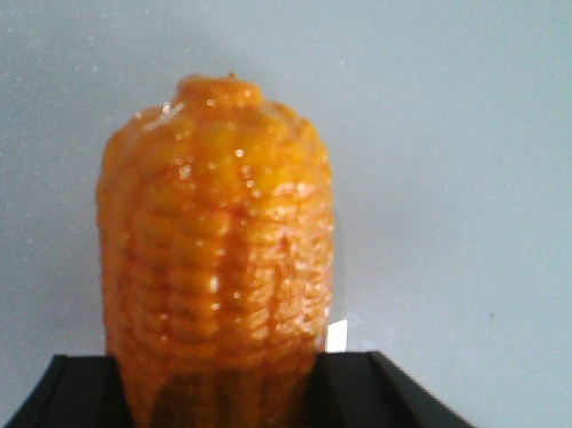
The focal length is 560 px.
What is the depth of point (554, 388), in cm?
14.3
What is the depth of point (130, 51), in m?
0.123
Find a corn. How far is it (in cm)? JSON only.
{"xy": [216, 194], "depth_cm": 8.8}
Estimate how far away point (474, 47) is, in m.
0.128
